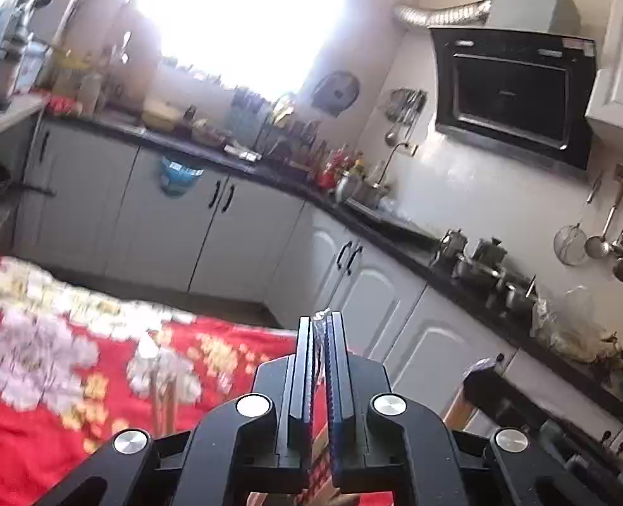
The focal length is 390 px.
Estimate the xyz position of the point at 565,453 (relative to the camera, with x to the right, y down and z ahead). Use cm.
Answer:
(9.6, 7.8, 11.1)

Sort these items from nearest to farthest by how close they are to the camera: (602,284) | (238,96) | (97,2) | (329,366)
1. (329,366)
2. (602,284)
3. (97,2)
4. (238,96)

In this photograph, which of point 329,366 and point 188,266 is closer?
point 329,366

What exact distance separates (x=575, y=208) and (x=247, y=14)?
6.416ft

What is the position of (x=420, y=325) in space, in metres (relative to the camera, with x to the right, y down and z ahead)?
(0.356, 0.239, 1.227)

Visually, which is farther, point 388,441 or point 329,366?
point 329,366

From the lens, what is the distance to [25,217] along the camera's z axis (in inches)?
48.93

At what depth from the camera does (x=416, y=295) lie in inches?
49.94

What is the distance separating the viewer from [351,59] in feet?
7.331

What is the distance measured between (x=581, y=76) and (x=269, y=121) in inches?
64.32

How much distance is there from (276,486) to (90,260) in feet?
5.536

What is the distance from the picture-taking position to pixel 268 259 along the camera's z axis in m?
1.908

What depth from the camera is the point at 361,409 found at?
82 mm

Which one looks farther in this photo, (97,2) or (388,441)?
(97,2)

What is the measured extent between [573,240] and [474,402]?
4.885ft

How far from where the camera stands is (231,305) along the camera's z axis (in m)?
1.881

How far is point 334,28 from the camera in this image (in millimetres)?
2111

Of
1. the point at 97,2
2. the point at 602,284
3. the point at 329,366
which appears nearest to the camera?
the point at 329,366

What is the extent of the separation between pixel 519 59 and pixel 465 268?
3.020ft

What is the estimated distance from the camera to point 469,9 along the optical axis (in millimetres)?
1694

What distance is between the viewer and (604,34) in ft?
3.957

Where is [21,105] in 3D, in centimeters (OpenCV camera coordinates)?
(-80.2, -39.8, 79.9)

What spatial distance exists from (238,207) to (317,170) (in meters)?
0.681
